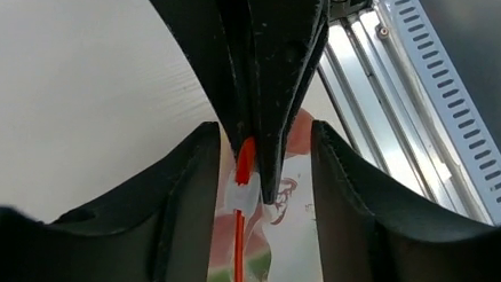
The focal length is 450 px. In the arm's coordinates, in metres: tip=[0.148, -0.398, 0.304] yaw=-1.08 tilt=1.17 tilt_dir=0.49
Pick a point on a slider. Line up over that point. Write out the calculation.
Slider: at (246, 195)
Where the gripper would land: (264, 139)
Gap right in the picture ≈ -0.007 m
Gap up in the picture ≈ -0.019 m
Picture right, in the arm's axes = (cos(yaw), sin(yaw)) = (cos(-1.08), sin(-1.08)) = (0.471, -0.882)
Picture up, in the arm's axes = (-sin(yaw), cos(yaw)) = (0.882, 0.471)
Move = gap right * picture right + gap up * picture up = -0.007 * (0.471, -0.882) + (-0.019) * (0.882, 0.471) = (-0.020, -0.003) m
Goal = tip + move = (0.148, -0.398) + (-0.020, -0.003) = (0.128, -0.401) m
Distance to move = sqrt((-0.020)^2 + (-0.003)^2) = 0.02022 m
Lined up already (within 0.02 m)? 0.02022 >= 0.02, so no
